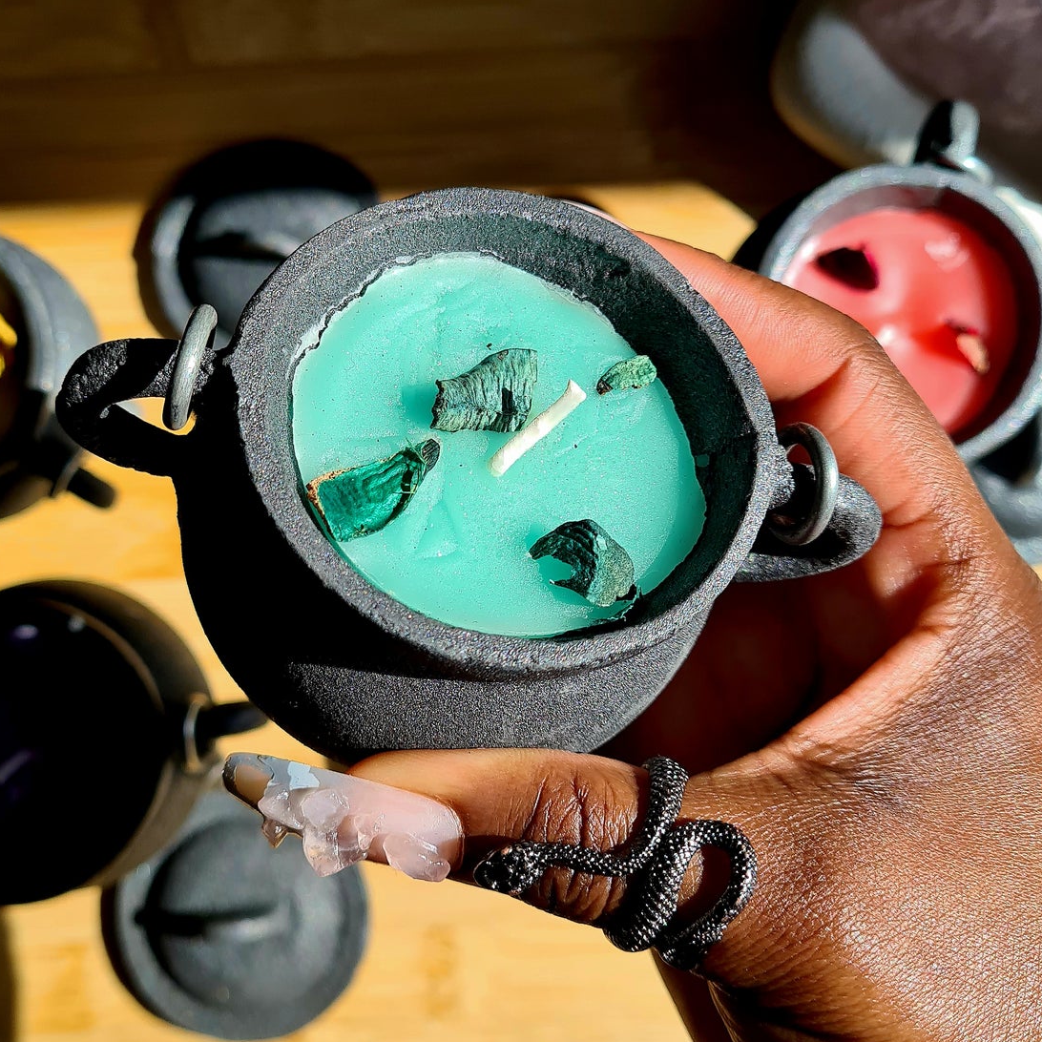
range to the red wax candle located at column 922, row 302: 0.410 m
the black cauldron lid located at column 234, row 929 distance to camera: 0.401 m
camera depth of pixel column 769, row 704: 0.381 m
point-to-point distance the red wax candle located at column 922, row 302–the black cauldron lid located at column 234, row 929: 0.211 m
